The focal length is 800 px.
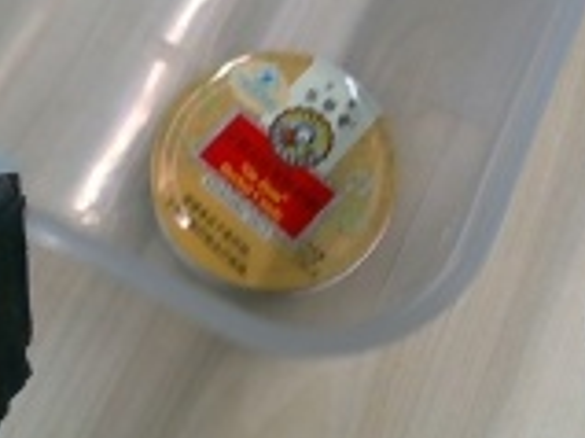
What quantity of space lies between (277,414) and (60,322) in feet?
0.23

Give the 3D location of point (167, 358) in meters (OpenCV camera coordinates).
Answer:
(-0.037, 0.041, 0.237)

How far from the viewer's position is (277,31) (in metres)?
0.26

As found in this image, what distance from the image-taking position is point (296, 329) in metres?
0.24

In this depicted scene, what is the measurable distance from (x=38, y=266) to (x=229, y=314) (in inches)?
2.39

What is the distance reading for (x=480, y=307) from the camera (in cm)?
24.4

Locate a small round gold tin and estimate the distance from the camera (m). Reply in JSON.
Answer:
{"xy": [274, 171], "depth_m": 0.222}

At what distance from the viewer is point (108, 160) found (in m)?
0.25

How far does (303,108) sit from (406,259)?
0.186 ft

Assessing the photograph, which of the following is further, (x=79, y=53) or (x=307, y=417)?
(x=79, y=53)

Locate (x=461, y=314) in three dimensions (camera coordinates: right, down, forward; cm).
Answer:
(5.0, 2.8, 24.3)

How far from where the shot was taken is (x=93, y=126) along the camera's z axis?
0.831 ft

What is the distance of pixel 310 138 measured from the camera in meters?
0.23

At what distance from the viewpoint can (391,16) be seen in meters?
0.27

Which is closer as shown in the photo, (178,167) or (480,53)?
(178,167)

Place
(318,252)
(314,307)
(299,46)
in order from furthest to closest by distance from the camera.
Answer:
(299,46)
(314,307)
(318,252)

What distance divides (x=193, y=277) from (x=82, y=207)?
4.2cm

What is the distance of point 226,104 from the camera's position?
227 millimetres

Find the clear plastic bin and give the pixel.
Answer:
(494, 9)
